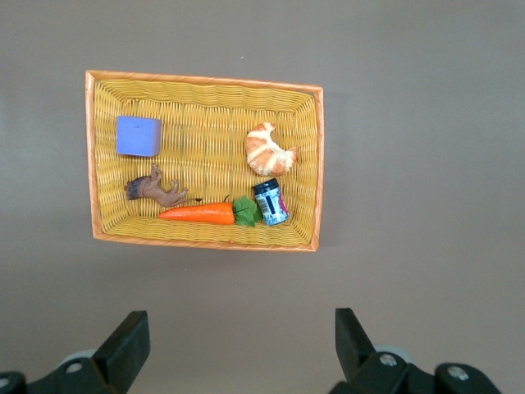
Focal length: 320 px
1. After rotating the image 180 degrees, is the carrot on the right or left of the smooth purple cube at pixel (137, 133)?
left
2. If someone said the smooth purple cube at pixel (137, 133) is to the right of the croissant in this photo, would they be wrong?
yes
